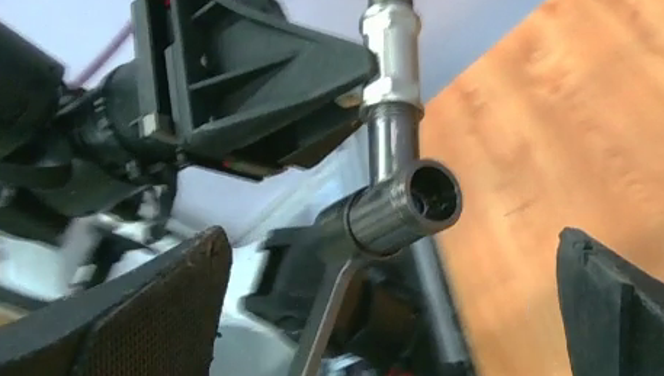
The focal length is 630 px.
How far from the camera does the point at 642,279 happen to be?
0.104m

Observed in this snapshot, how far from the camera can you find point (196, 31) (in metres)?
0.280

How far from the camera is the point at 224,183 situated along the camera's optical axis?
31.27 inches

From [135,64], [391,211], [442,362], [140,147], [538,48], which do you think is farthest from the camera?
[538,48]

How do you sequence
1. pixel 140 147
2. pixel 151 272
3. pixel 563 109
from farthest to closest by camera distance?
pixel 563 109 > pixel 140 147 > pixel 151 272

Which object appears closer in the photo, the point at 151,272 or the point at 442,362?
the point at 151,272

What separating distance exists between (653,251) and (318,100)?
0.881 ft

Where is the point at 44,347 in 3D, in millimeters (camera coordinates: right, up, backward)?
(-36, -20, -85)

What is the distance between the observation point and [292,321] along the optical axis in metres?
0.429

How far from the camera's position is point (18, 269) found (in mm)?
544

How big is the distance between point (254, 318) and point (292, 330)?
3.5 cm

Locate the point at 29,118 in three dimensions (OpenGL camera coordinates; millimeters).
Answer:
(-138, 33, -309)

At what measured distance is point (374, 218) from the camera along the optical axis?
0.724 feet

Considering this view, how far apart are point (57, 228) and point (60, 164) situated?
0.078 metres

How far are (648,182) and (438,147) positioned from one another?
23.9cm

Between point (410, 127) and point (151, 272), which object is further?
point (410, 127)

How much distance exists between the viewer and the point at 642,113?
1.470 feet

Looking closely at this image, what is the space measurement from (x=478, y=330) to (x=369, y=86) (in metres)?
0.291

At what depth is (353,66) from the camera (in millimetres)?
239

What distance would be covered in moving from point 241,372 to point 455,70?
410mm

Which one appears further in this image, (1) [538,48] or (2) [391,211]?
(1) [538,48]

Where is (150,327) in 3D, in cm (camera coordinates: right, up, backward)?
(-2.9, -2.3, -10.9)

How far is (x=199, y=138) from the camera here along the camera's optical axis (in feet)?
0.858
